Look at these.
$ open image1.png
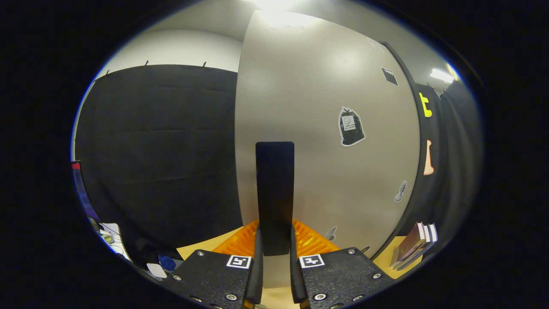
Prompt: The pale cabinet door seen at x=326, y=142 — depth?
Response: 145 mm

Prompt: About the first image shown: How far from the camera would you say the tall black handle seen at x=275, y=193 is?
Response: 115 mm

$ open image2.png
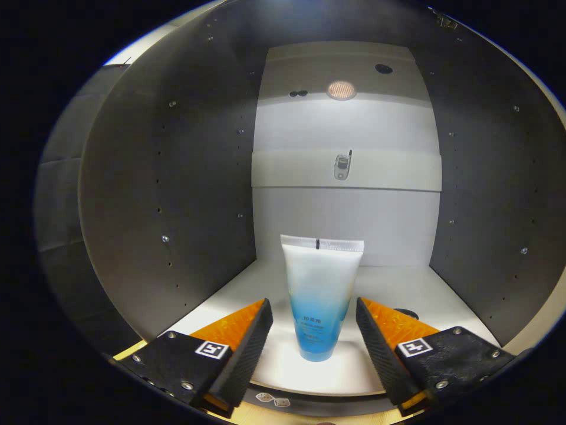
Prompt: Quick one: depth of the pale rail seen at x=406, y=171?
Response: 259 mm

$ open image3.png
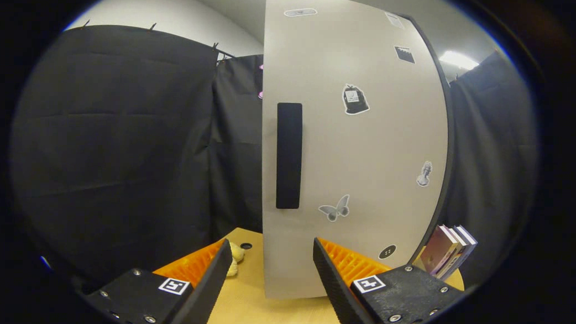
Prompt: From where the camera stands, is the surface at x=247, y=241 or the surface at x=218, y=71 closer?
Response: The surface at x=247, y=241

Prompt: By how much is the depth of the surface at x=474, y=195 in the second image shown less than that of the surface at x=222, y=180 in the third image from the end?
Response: 974 mm

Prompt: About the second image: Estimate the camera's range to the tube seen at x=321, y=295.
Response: 109 mm

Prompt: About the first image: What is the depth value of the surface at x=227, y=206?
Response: 1136 mm

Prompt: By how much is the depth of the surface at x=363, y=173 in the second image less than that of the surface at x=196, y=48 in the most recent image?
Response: 538 mm

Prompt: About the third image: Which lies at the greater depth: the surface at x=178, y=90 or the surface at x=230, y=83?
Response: The surface at x=230, y=83

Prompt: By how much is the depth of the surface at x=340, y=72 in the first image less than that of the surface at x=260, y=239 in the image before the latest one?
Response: 213 mm

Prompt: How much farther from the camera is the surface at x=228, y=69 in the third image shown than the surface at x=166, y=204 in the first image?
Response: 250 mm

